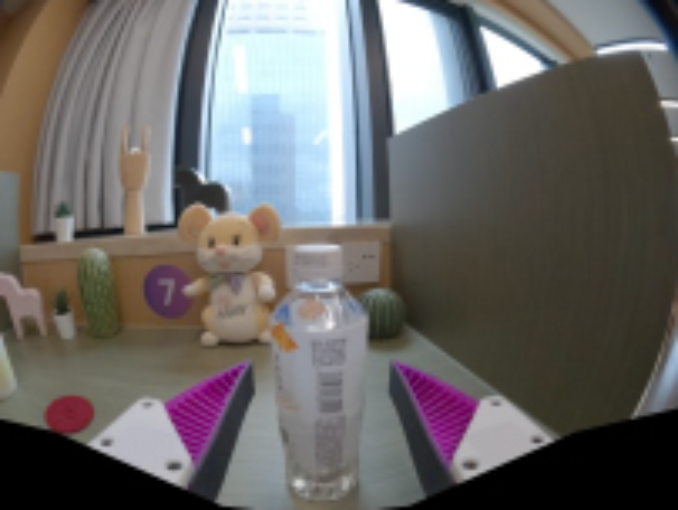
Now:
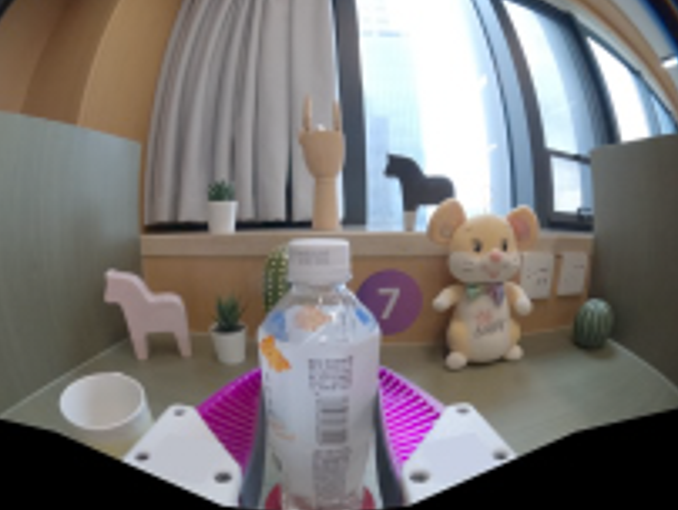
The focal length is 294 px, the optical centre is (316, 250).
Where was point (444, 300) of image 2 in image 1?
[194, 288]
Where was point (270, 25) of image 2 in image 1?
[128, 51]
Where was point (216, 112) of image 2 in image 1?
[78, 136]
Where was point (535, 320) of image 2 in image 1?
hidden
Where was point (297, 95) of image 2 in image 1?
[138, 115]
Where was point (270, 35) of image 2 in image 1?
[126, 61]
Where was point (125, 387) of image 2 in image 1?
out of view
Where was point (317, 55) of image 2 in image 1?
[161, 75]
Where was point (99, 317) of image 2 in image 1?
out of view
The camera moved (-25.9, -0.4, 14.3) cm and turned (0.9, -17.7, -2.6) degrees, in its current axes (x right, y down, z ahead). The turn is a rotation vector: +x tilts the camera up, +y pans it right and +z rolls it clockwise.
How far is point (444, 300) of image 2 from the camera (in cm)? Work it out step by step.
In image 1: (194, 288)
Lens distortion: too large to triangulate
Depth by eye ≈ 40.9 cm
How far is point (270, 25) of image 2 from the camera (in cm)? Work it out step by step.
In image 1: (128, 51)
Lens distortion: too large to triangulate
Depth by eye ≈ 74.9 cm
